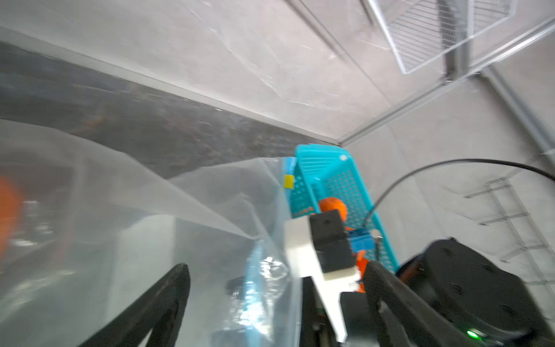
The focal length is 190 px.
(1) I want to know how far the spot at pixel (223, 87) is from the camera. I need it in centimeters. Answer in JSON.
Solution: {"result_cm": 40.3}
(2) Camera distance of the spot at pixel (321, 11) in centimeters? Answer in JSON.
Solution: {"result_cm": 32.2}
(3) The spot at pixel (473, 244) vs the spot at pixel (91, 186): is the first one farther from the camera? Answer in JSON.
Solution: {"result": true}
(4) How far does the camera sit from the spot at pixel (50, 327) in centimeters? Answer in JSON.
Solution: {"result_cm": 16.1}
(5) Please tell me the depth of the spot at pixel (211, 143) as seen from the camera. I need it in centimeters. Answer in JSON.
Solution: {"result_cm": 34.9}
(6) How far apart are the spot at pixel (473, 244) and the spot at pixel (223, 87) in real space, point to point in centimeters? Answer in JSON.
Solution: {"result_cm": 80.9}
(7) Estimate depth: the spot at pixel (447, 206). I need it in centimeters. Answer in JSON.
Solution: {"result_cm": 62.3}
